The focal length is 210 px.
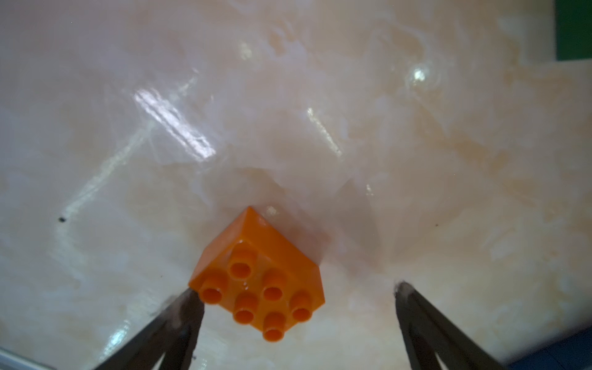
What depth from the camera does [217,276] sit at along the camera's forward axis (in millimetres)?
80

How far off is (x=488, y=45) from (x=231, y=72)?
0.093m

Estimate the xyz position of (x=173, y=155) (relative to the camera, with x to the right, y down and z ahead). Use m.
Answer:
(-0.047, -0.009, 0.080)

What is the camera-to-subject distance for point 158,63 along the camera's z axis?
0.069 m

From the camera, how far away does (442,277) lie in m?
0.115

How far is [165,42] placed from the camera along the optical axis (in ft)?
0.219

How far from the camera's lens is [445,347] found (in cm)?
6.8

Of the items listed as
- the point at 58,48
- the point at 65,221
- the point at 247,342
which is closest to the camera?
the point at 58,48

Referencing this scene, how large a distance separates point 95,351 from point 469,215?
0.694ft

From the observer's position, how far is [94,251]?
3.66 inches

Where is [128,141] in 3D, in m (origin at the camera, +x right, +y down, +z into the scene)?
(-0.062, -0.014, 0.077)

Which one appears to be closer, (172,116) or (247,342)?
(172,116)

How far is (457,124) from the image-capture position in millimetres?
84

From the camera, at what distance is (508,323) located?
13.6 centimetres

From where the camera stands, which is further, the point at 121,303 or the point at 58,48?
the point at 121,303

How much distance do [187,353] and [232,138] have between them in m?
0.085

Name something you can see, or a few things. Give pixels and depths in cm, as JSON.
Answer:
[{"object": "small orange studded plastic brick", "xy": [260, 281], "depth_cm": 8.2}, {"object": "pale marbled table", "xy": [320, 96], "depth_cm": 7.6}]

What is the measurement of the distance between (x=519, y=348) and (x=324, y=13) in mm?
236
